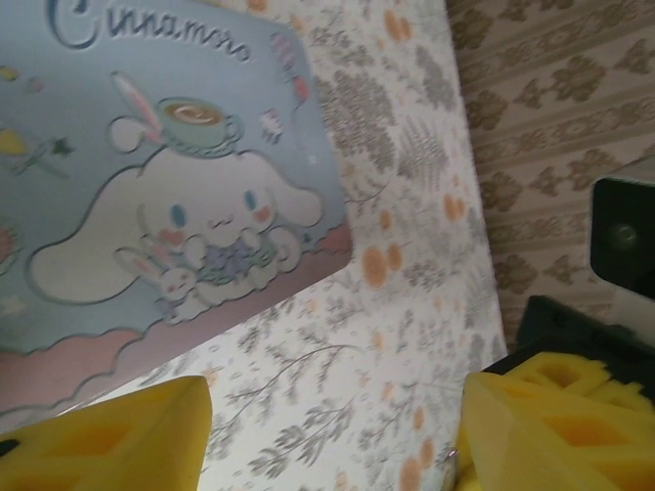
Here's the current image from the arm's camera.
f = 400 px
Report the depth difference of the spot at pixel [476, 125] with respect to the spot at pixel [354, 461]. Measure in millimeters.
=> 373 millimetres
Which lies at a shorter distance from the camera: the spot at pixel [163, 388] or the box at pixel [154, 205]?
=> The spot at pixel [163, 388]
How far back from the lens is the spot at pixel [52, 89] in millimeters?
=> 115 millimetres
